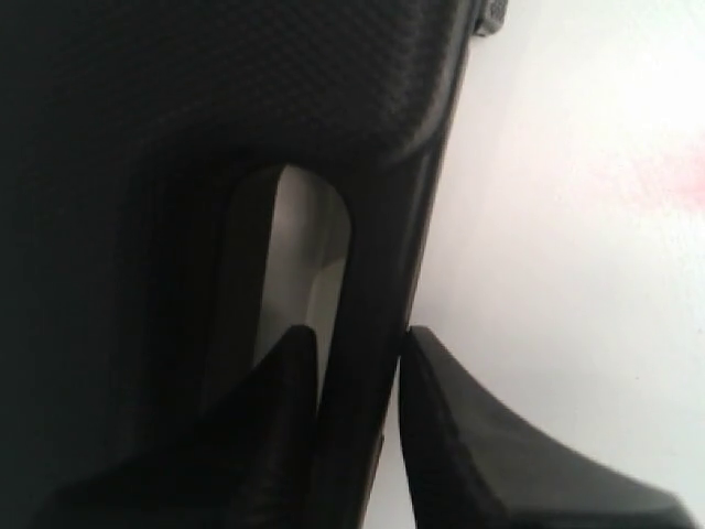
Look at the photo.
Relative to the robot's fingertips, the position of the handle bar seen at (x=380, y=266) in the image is higher.
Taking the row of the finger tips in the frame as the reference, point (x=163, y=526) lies below it.
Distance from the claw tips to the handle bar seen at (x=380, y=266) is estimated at 3 cm.
